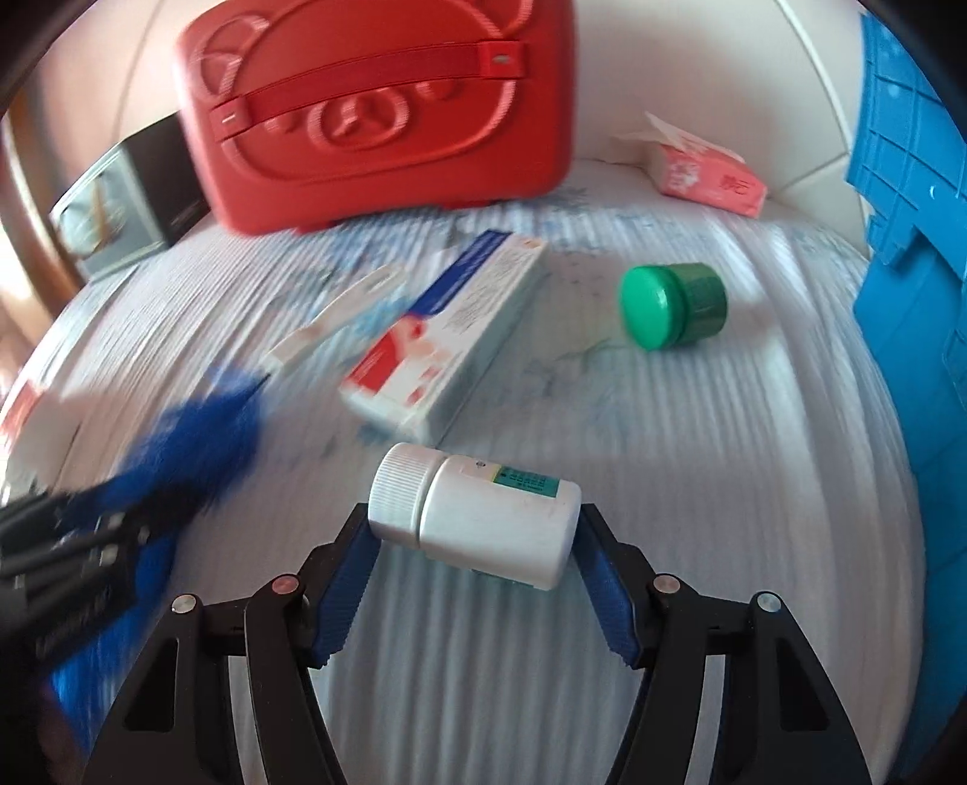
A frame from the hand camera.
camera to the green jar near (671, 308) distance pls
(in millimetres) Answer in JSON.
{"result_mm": 148}

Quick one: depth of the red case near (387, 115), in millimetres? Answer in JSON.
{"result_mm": 179}

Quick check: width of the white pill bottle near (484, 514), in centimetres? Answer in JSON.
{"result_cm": 3.2}

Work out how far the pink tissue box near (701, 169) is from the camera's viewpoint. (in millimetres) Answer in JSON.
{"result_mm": 252}

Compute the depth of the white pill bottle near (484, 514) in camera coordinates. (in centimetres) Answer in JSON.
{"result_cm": 9.7}

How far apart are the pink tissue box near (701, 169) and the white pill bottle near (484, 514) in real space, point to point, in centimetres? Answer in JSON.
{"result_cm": 37.1}

